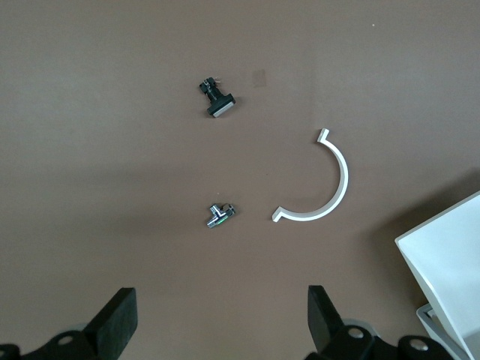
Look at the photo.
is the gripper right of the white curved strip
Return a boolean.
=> False
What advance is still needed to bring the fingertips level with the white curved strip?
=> 384mm.
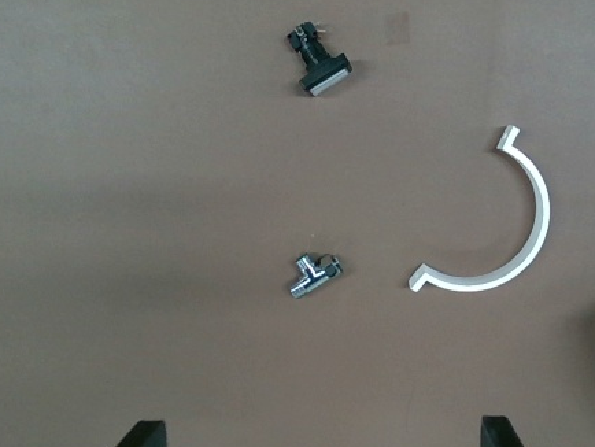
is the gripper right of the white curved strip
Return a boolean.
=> False
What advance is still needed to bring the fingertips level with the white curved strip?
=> 391mm.
